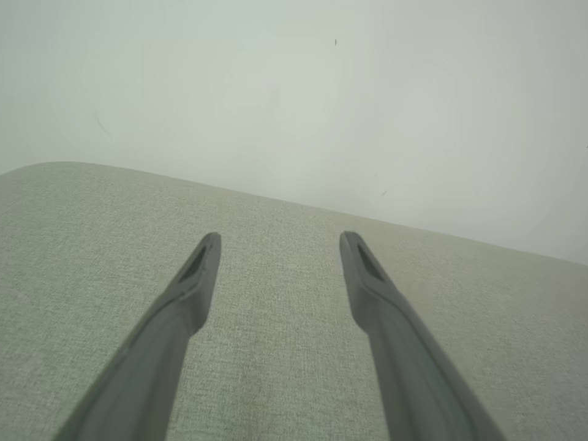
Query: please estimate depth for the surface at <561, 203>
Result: It's roughly 0.687 meters from the lens.
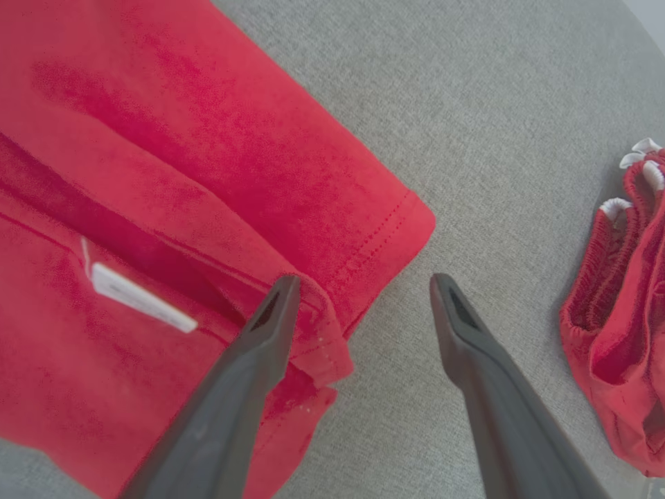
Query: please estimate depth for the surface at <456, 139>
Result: It's roughly 0.162 meters from the lens.
